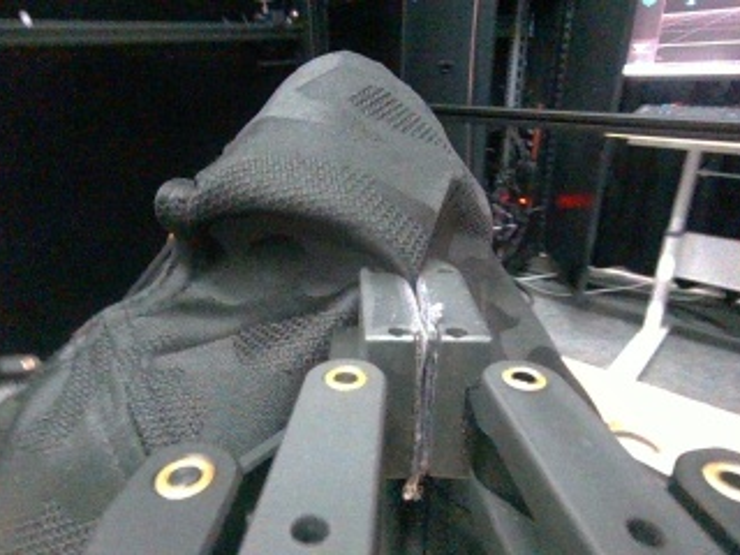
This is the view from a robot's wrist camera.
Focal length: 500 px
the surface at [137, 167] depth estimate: 1317 millimeters
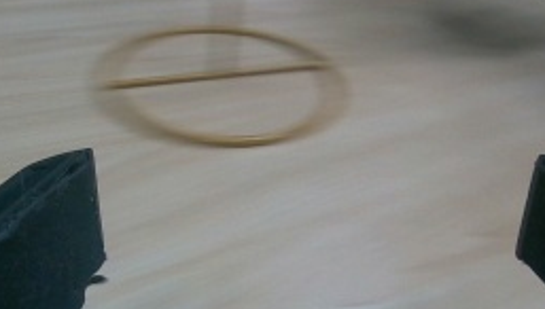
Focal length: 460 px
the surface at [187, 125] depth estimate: 266 millimeters
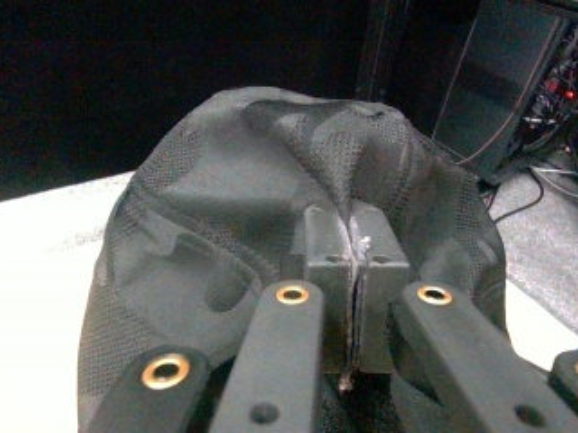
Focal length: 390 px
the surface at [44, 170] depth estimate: 1229 millimeters
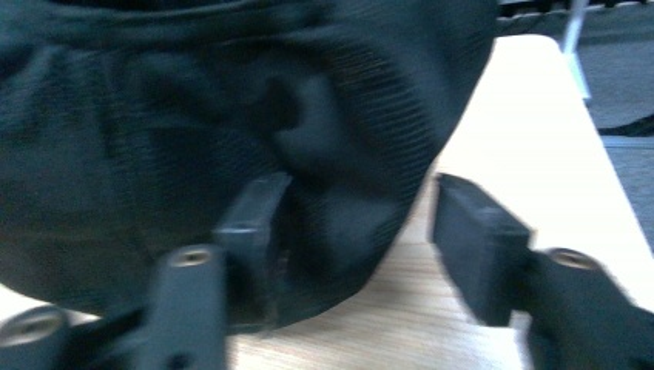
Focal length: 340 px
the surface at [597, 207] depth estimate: 178 millimeters
